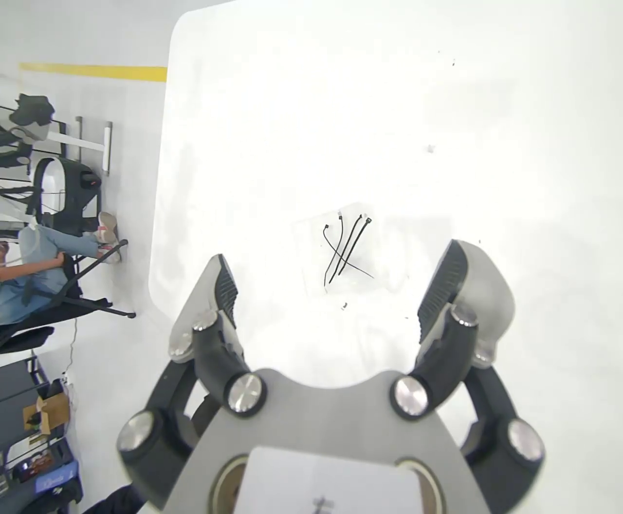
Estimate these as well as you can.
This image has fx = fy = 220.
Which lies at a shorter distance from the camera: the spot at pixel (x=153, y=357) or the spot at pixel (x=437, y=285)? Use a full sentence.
In the depth comparison of the spot at pixel (x=153, y=357) and the spot at pixel (x=437, y=285), the closer one is the spot at pixel (x=437, y=285).

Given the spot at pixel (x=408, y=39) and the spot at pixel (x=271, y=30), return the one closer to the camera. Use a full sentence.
Out of the spot at pixel (x=408, y=39) and the spot at pixel (x=271, y=30), closest to the camera is the spot at pixel (x=408, y=39).

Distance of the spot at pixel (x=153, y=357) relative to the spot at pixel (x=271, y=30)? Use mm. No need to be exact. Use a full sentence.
The distance of the spot at pixel (x=271, y=30) from the spot at pixel (x=153, y=357) is about 2494 millimeters.

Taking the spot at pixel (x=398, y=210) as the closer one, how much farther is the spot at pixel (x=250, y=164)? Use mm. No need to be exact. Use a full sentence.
The front-to-back separation from the spot at pixel (x=398, y=210) back to the spot at pixel (x=250, y=164) is 99 millimeters.

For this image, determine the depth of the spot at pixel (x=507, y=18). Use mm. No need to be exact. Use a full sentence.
From the viewpoint of this photo, the spot at pixel (x=507, y=18) is 191 millimeters away.

